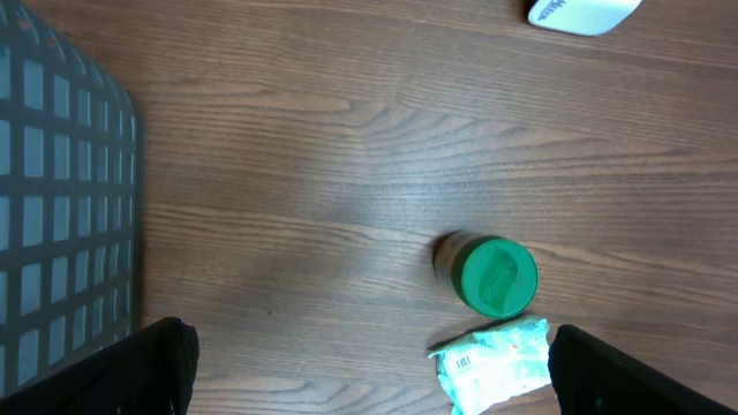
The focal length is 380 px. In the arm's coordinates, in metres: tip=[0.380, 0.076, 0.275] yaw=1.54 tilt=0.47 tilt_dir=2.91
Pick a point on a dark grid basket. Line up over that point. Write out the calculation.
Dark grid basket: pixel (70, 120)
Where the gripper would land: (342, 243)
Gap right in the image ≈ -0.170 m
Gap up in the image ≈ 0.086 m
Image right, in the arm's axes = (cos(yaw), sin(yaw)) = (cos(1.54), sin(1.54)) = (0.031, 1.000)
Image up, in the arm's axes = (-sin(yaw), cos(yaw)) = (-1.000, 0.031)
Move = gap right × image right + gap up × image up = -0.170 × (0.031, 1.000) + 0.086 × (-1.000, 0.031) = (-0.091, -0.167) m
New position = tip + move = (0.380, 0.076) + (-0.091, -0.167) = (0.289, -0.091) m
Length of the move = √((-0.091)² + (-0.167)²) = 0.190 m
Lined up before the move (within 0.02 m)? 0.190 ≥ 0.02, so no
